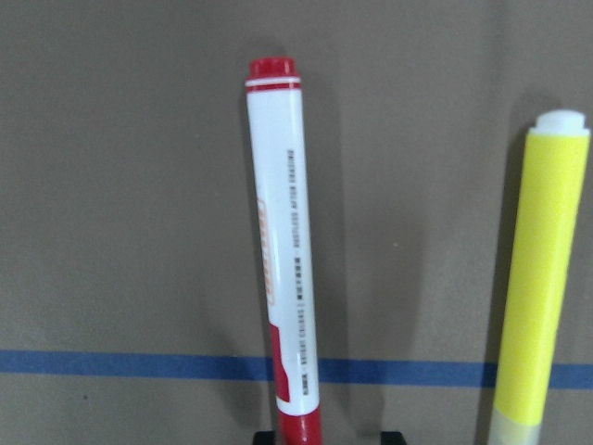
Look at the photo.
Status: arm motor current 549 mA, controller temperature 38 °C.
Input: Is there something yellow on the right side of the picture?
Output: Yes, there is.
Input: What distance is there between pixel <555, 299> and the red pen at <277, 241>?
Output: About 3.3 in.
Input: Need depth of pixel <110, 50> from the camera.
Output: About 5.1 in.
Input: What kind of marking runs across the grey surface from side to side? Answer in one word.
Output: Stripe
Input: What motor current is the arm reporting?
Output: The arm is reporting a motor current of 549 mA.
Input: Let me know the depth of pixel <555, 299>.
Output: About 5.0 in.
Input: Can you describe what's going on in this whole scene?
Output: Two pens lie roughly upright in the view on a plain grey surface: a white one with a red end and a yellow one with a white end. A blue line crosses the surface near the bottom, and small dark tips, probably the gripper's, show at the lower edge.
